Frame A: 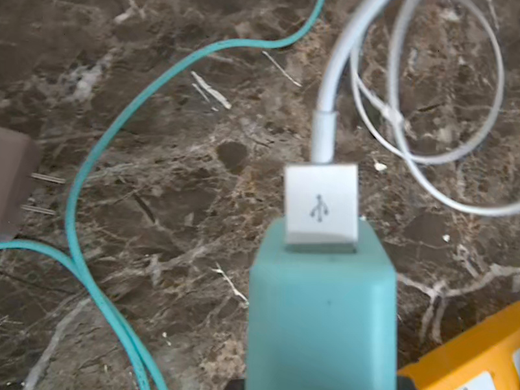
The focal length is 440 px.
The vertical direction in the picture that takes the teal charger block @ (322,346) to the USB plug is up.
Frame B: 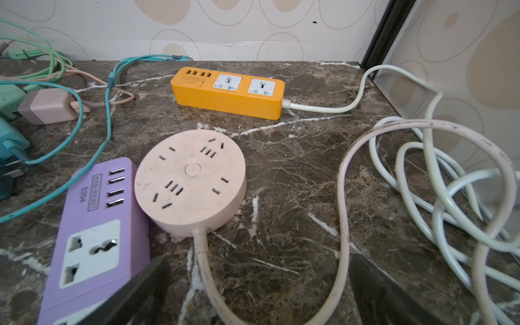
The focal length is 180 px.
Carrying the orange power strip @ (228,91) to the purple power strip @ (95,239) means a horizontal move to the left in the frame.
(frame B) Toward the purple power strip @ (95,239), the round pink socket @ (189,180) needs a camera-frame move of 57 mm to the left, 37 mm down and 34 mm back.
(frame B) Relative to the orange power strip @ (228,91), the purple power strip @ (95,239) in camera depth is closer.
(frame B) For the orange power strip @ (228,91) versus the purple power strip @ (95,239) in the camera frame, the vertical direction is up.
